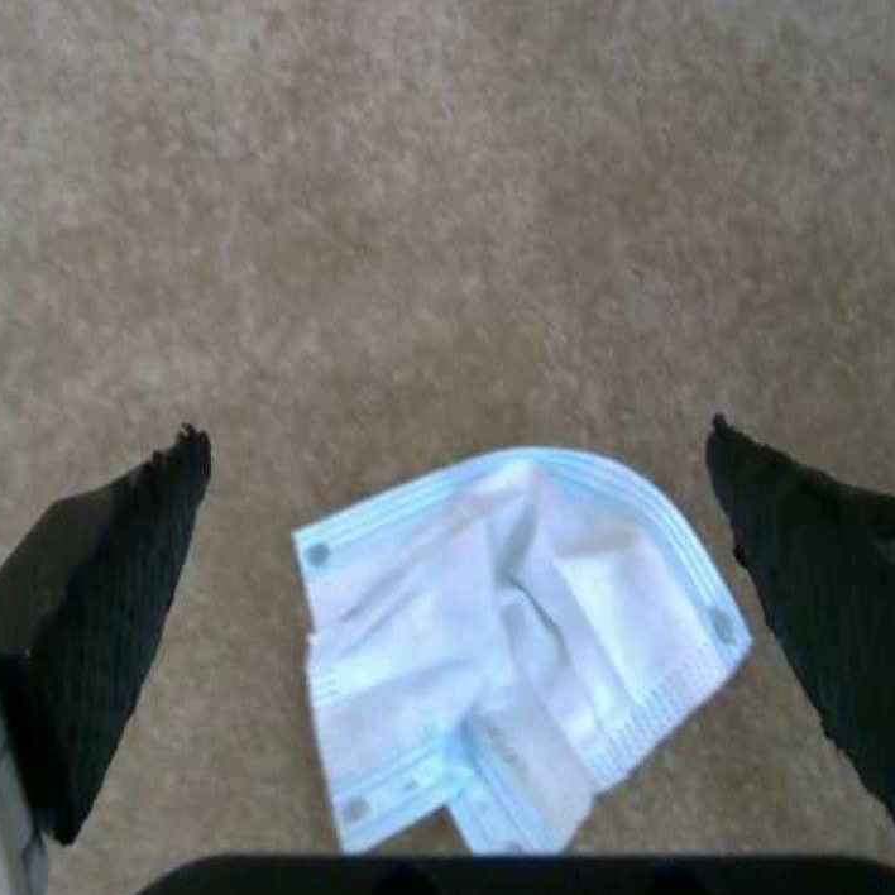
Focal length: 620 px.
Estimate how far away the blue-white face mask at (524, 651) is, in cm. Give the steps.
Real size ≈ 12.2 cm
Endpoints: (311, 697), (735, 607)
Size in the image = √((735 − 311)² + (697 − 607)²) = 433 px
Distance from the camera = focal length × real size / size in the image = 620 × 12.2 / 433 = 17.5 cm
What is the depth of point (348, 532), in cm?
21.3
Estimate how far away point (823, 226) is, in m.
0.241
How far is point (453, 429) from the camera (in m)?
0.226
